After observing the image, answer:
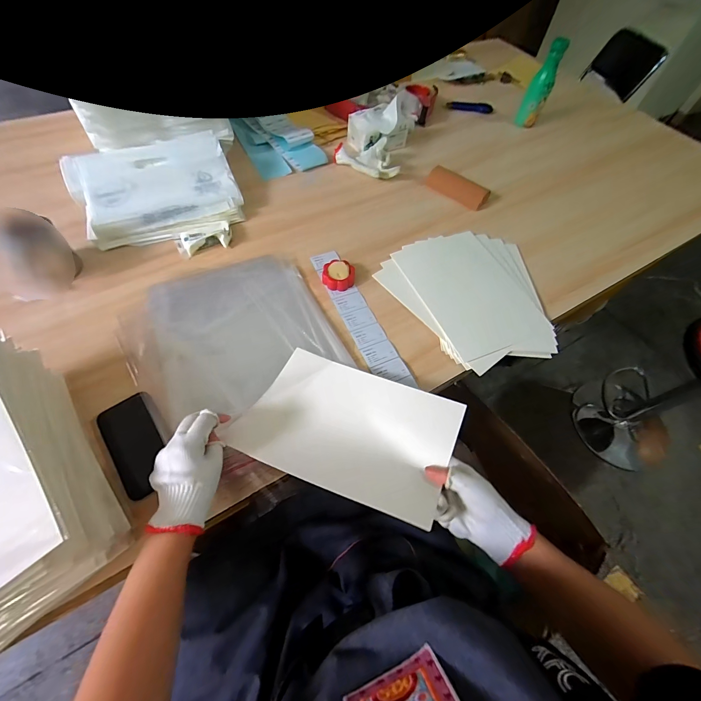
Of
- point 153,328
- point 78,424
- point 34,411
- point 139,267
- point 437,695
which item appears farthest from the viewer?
point 139,267

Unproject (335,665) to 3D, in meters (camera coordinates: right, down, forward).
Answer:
(-0.014, 0.294, 0.306)

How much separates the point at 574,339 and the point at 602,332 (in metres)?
0.126

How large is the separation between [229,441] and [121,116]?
73.6cm

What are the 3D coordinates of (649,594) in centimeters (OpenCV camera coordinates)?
(109.1, 88.9, 119.6)

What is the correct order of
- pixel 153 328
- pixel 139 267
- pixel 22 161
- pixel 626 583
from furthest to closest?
pixel 626 583
pixel 22 161
pixel 139 267
pixel 153 328

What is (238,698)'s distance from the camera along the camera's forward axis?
15.80 inches

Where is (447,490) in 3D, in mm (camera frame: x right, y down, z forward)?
(123, 178, 417)

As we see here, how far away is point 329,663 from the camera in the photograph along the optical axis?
312mm

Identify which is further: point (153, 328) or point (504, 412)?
point (504, 412)

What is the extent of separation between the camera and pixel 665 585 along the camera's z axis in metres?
1.161

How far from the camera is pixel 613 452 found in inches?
56.10

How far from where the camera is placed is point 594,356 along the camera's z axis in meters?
1.564

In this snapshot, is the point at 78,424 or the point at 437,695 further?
the point at 78,424

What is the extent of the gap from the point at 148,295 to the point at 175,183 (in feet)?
0.906

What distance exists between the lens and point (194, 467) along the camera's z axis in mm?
382

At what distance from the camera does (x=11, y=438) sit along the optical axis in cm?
34.8

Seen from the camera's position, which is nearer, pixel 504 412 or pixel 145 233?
pixel 145 233

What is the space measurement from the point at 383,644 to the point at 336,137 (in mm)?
1082

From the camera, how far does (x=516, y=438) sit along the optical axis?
889 millimetres

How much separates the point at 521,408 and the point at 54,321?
162.1 cm

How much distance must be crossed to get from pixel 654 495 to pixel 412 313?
4.498ft

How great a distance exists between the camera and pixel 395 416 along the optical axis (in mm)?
494
